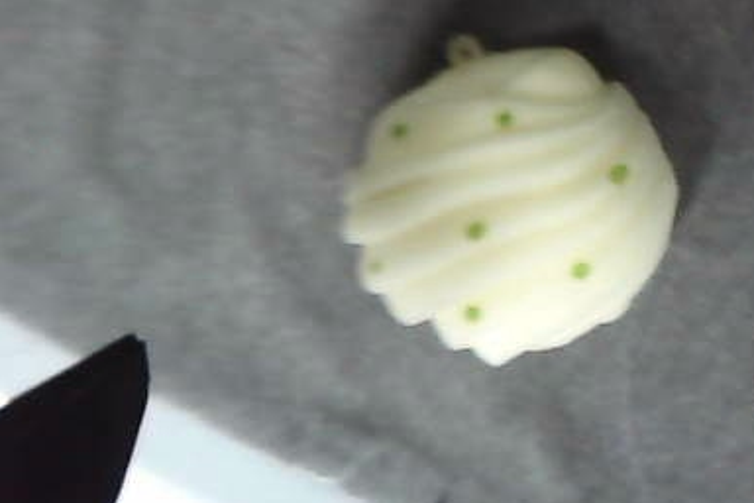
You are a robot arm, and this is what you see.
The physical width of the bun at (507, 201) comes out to 5.4cm.
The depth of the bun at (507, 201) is 14.3cm.
